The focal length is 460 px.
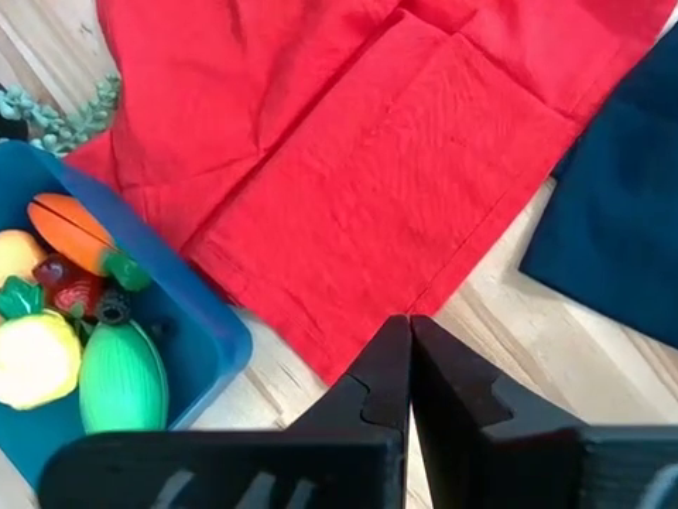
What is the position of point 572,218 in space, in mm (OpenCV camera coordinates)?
(141, -22, 266)

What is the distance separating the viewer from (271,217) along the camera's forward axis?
0.985 ft

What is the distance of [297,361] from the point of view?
296 mm

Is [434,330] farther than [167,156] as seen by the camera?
No

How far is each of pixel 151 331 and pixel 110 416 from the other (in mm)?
64

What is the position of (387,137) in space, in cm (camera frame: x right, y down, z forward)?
(3.2, -7.5, 29.4)

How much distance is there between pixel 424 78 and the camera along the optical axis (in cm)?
29.1

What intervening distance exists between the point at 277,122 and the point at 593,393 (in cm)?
25.9

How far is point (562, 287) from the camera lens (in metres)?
0.265

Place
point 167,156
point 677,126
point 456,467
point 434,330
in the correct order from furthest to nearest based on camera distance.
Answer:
point 167,156, point 677,126, point 434,330, point 456,467

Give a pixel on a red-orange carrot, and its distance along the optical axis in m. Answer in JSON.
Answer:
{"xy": [75, 226], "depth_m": 0.288}

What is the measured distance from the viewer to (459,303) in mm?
280

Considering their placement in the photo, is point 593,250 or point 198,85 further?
point 198,85

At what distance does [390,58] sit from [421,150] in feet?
0.207

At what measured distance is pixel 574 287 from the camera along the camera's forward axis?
26.4cm

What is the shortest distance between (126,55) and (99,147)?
0.225 feet

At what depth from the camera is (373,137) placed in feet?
0.968

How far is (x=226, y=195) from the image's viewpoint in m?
0.311
